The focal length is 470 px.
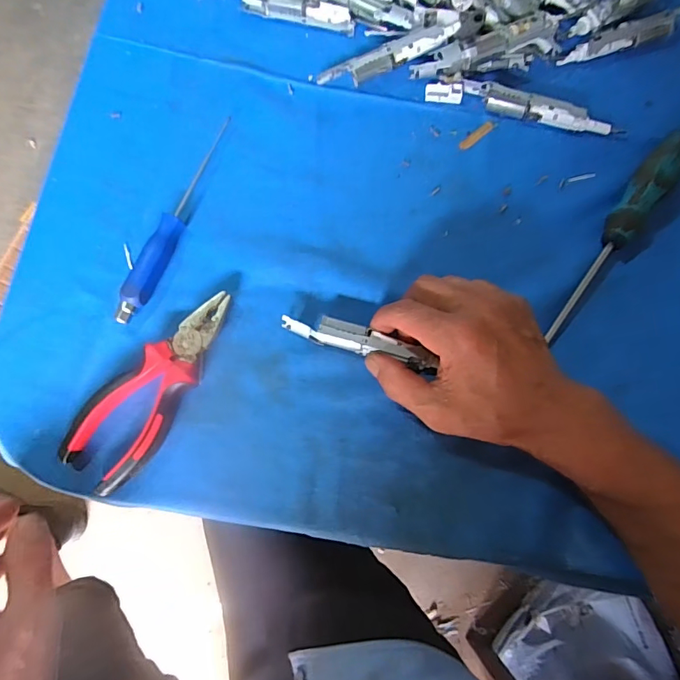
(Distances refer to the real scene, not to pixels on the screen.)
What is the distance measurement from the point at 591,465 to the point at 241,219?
1.006 ft

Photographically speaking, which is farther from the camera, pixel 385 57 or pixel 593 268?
pixel 385 57

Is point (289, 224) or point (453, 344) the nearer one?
point (453, 344)

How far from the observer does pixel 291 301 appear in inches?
14.19

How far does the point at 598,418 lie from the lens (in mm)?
287

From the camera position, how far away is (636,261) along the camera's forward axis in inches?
14.29

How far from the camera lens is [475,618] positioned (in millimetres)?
862

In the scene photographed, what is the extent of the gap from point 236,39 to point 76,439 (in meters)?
0.369

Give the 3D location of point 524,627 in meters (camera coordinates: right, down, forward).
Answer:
(0.331, 0.515, 0.834)

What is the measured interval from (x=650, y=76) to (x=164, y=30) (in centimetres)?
43.7

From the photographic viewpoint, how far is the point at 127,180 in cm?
38.4

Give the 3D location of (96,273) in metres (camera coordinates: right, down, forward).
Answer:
(-0.193, -0.053, 0.367)

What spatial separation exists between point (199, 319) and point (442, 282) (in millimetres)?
176

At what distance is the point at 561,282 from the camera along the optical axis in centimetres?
35.6

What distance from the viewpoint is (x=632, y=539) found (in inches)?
11.48

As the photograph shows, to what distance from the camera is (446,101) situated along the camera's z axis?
0.402 meters

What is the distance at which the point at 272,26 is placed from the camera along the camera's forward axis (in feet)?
1.399

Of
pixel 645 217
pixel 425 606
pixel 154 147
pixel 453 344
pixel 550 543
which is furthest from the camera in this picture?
pixel 425 606

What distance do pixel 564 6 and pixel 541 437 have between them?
38.2 cm

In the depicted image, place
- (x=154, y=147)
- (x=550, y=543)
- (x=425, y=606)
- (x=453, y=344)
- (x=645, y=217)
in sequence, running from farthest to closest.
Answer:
(x=425, y=606), (x=154, y=147), (x=645, y=217), (x=550, y=543), (x=453, y=344)

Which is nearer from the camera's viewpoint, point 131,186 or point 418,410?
point 418,410

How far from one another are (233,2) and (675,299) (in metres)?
0.456

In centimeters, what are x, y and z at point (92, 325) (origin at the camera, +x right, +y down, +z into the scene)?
(-19.1, -1.2, 35.9)
